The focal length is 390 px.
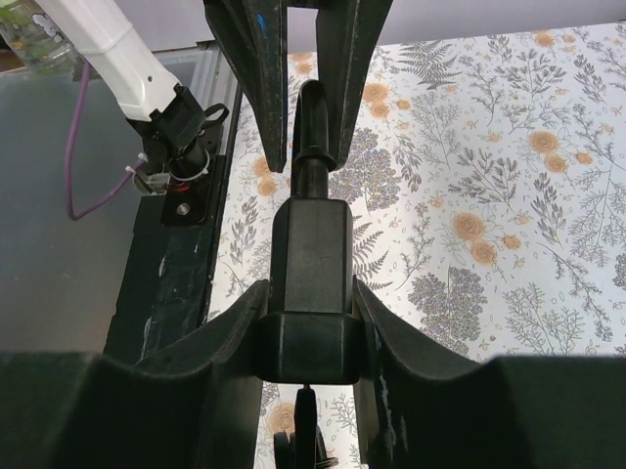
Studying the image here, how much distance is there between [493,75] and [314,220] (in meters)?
0.638

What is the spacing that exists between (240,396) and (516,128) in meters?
0.602

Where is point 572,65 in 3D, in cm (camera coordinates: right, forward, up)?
(41.1, 60.2, 27.4)

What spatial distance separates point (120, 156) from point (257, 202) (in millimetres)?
271

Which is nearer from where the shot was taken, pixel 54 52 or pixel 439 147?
pixel 439 147

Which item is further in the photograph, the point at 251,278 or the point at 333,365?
the point at 251,278

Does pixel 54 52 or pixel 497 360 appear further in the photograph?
pixel 54 52

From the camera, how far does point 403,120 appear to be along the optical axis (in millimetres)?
595

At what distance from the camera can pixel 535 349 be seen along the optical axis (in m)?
0.422

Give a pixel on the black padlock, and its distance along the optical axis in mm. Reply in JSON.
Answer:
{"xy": [312, 278], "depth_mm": 103}

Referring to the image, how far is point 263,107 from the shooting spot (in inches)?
5.38

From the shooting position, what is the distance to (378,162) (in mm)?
564

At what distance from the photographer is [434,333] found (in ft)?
1.445

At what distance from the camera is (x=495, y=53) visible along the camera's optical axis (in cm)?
63.8

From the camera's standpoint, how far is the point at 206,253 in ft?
1.748

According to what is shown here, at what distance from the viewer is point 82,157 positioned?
65.3 centimetres

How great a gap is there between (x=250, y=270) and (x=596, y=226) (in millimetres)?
441

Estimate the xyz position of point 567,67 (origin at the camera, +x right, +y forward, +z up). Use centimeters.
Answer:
(40.4, 60.3, 27.1)
